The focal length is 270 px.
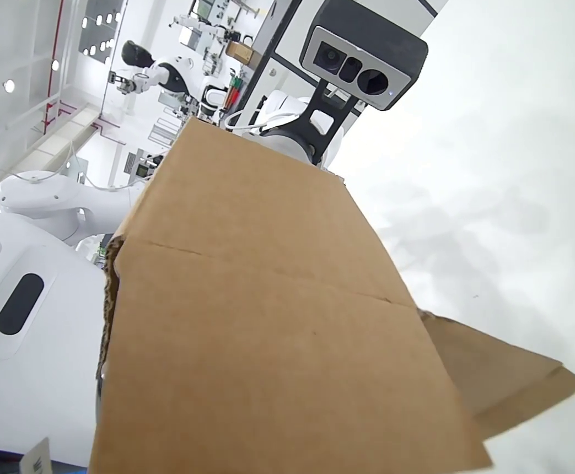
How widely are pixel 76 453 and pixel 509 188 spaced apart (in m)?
0.590

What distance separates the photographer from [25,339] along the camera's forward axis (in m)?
0.226

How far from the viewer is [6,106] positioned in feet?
12.632

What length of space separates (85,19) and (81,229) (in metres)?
7.135

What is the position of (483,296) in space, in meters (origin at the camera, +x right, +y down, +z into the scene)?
(0.242, 0.074, 0.338)

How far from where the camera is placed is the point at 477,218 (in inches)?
14.72

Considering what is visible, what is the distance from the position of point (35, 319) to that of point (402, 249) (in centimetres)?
49.9

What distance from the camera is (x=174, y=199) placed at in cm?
7.6

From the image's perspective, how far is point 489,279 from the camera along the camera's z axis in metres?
0.338

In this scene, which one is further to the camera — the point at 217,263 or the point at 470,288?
the point at 470,288

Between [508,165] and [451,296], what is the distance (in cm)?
19.3

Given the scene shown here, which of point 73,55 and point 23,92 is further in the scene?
point 73,55

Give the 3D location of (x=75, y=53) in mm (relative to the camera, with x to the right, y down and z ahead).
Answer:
(-4420, -3829, 4853)

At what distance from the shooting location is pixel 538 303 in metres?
0.290

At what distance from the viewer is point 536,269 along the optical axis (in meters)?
0.302

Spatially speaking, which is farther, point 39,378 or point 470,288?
point 470,288

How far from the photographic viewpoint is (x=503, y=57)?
402mm
